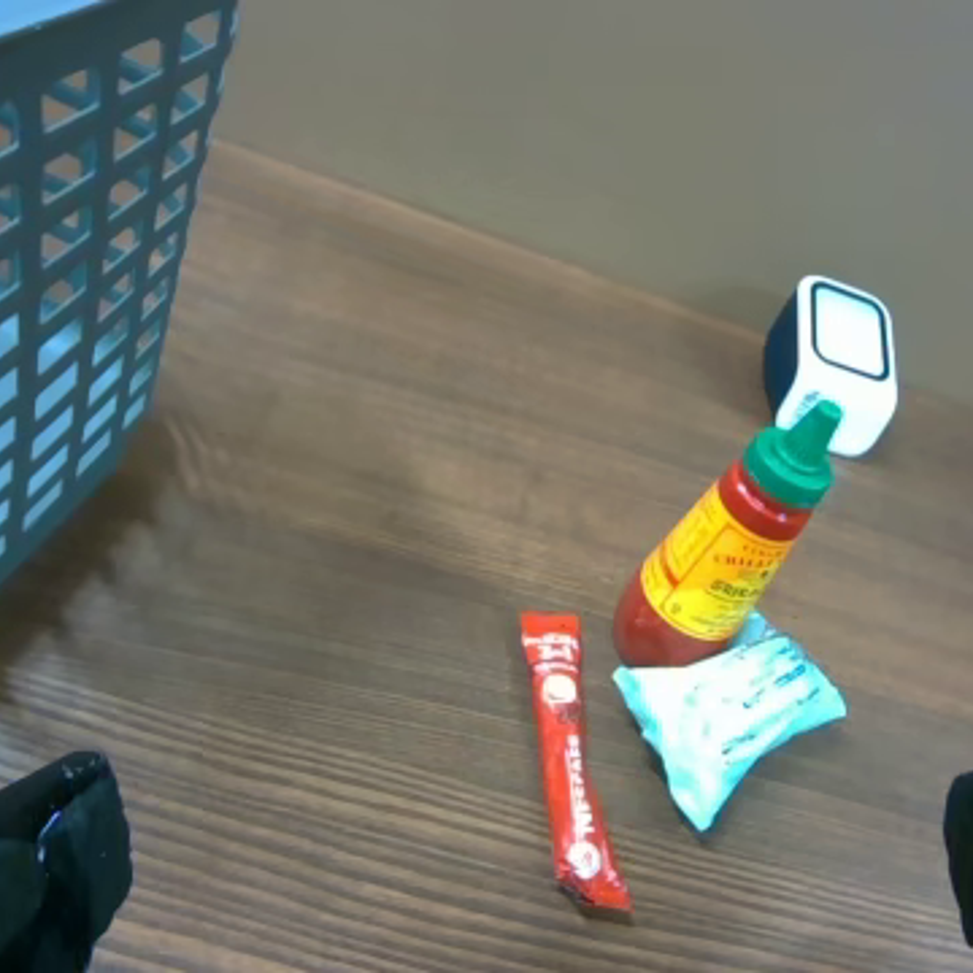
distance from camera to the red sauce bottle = 43 centimetres
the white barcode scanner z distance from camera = 68 centimetres
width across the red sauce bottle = 5 centimetres
